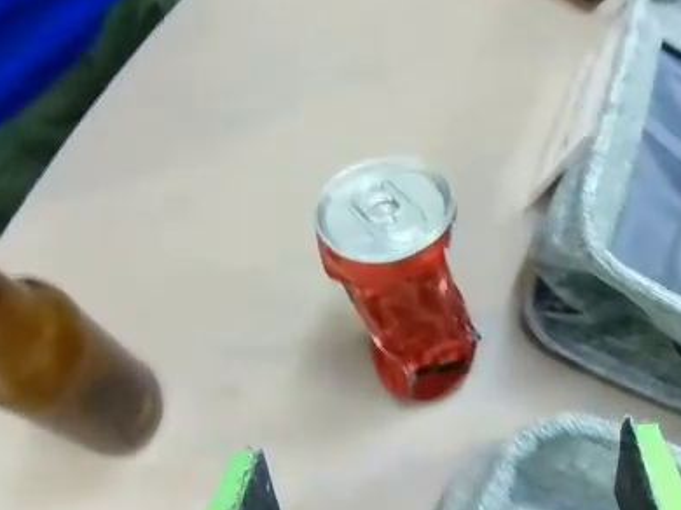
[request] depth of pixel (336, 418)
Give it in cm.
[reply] about 31.2 centimetres
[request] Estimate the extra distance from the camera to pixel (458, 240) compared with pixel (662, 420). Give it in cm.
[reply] about 5.7 centimetres
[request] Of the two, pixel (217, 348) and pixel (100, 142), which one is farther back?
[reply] pixel (100, 142)
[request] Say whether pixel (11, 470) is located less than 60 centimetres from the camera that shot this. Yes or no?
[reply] yes
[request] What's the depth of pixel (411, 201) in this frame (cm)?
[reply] about 22.8 centimetres
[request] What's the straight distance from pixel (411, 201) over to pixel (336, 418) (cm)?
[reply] about 13.5 centimetres
